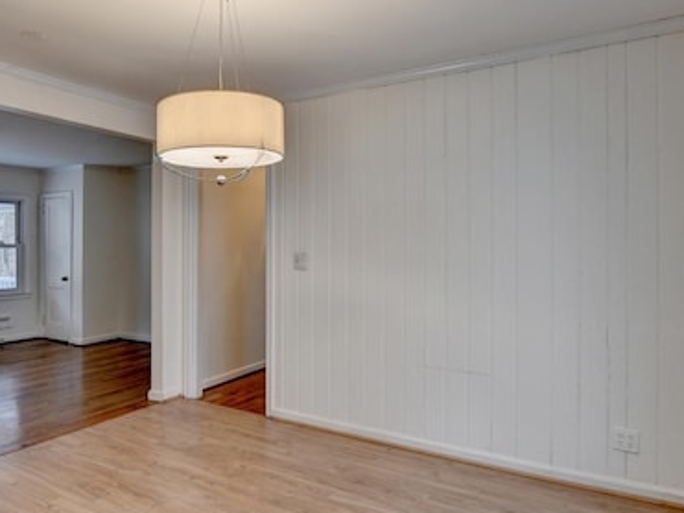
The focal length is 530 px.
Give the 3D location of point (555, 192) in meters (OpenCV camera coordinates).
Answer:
(1.18, -0.36, 3.14)

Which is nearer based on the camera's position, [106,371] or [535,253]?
[535,253]

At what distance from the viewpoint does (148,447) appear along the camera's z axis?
3.38 metres

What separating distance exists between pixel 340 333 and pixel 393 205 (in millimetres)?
980

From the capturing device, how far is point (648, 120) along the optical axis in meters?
2.92

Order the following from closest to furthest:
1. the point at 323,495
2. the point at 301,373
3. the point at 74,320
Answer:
the point at 323,495
the point at 301,373
the point at 74,320

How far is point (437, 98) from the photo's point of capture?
3.43 meters

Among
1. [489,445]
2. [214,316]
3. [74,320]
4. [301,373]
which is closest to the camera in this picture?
[489,445]

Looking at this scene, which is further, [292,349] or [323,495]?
[292,349]

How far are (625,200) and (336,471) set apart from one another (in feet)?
7.16

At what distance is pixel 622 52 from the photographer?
296 centimetres

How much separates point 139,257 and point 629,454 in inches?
245

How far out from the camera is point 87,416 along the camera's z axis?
13.0 ft

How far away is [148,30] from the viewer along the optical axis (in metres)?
2.65

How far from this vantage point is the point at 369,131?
3.67 meters

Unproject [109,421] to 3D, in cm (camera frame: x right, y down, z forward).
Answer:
(-175, 123, 386)

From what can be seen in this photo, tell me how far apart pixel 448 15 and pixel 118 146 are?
4.21 meters

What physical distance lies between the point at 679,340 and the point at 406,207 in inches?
63.1

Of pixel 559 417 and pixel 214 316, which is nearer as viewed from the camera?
pixel 559 417

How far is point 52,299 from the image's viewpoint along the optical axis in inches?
278

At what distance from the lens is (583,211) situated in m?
3.07

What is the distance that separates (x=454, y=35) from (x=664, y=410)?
7.28 feet

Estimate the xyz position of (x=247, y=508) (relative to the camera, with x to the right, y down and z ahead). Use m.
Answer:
(-0.48, 1.26, 2.67)
